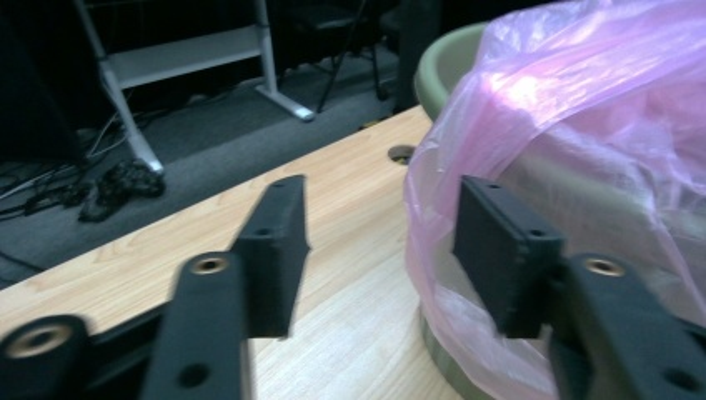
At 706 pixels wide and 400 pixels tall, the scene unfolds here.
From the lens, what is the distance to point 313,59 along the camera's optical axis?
7.191ft

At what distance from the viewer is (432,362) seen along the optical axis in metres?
0.261

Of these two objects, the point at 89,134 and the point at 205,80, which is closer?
the point at 89,134

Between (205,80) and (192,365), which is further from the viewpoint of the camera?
(205,80)

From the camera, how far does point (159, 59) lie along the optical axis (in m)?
1.611

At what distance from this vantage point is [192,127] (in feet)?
5.811

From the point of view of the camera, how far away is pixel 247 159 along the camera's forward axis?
5.149ft

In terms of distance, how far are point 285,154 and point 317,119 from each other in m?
0.344

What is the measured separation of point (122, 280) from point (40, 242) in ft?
3.933

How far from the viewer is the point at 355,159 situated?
465 mm

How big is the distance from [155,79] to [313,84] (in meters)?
0.867

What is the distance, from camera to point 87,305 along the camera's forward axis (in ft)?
0.959

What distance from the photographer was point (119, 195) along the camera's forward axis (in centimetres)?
129.2

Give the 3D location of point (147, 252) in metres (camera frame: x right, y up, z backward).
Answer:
(-0.192, -0.050, -0.337)

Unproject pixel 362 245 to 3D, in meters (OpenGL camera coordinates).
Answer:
(0.010, -0.045, -0.348)

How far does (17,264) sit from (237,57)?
126.4cm

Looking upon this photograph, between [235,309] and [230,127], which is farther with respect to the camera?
[230,127]

